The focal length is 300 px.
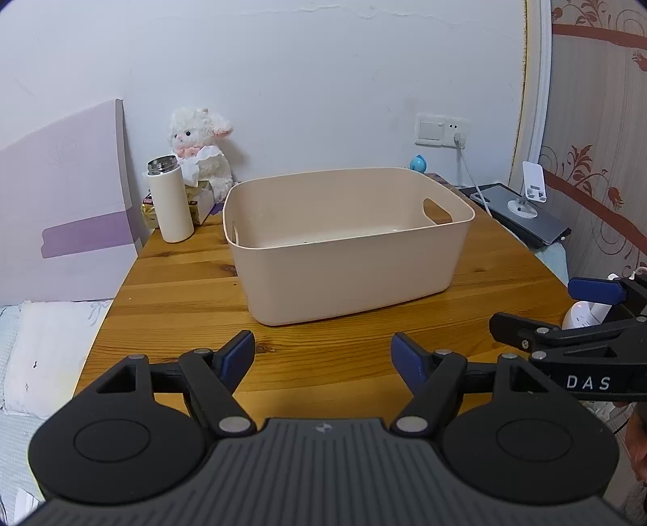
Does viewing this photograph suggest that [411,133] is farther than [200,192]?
Yes

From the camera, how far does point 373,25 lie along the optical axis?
0.571m

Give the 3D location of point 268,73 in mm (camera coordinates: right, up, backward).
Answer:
(-135, 458, -613)

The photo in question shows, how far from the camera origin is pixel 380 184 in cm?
47.9

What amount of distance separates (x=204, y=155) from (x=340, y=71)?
38.9cm

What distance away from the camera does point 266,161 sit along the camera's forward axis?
0.746 metres

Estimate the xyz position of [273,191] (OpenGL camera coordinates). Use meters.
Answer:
(-0.077, 0.107, -0.441)

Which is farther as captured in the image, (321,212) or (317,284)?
(321,212)

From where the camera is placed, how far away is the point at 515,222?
2.195ft

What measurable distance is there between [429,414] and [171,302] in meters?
0.398

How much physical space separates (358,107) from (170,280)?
1.983ft

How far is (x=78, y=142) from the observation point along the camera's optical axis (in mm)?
532

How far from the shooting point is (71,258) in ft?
2.108

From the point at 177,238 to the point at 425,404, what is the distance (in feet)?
1.756

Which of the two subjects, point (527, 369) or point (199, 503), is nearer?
point (199, 503)

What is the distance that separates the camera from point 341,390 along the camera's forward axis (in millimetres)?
278

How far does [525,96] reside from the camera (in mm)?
704
